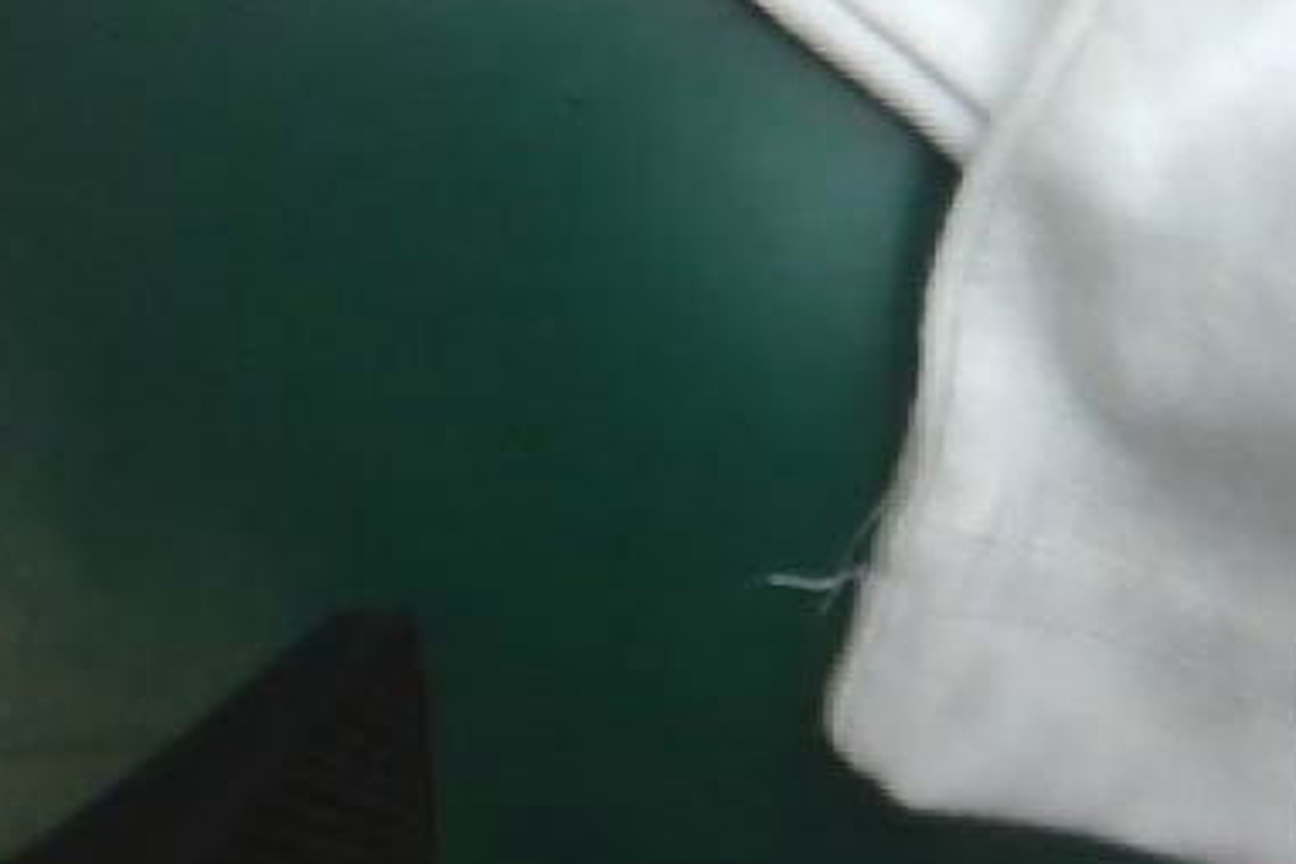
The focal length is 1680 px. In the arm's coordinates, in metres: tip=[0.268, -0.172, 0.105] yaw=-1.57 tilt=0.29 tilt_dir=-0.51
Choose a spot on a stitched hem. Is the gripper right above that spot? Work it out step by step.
Stitched hem: at (1103, 576)
Going straight down, the gripper lands at: (835, 604)
Gap right in the picture ≈ 0.024 m
Gap up in the picture ≈ 0.001 m
Picture right, in the arm's axes = (cos(yaw), sin(yaw)) = (cos(-1.57), sin(-1.57)) = (0.001, -1.000)
Picture up, in the arm's axes = (-sin(yaw), cos(yaw)) = (1.000, 0.001)
Move = gap right × picture right + gap up × picture up = 0.024 × (0.001, -1.000) + 0.001 × (1.000, 0.001) = (0.001, -0.024) m
Target = tip + move = (0.268, -0.172) + (0.001, -0.024) = (0.269, -0.196) m
Length of the move = √(0.001² + (-0.024)²) = 0.024 m
Lined up (within 0.02 m)? 0.024 ≥ 0.02, so no
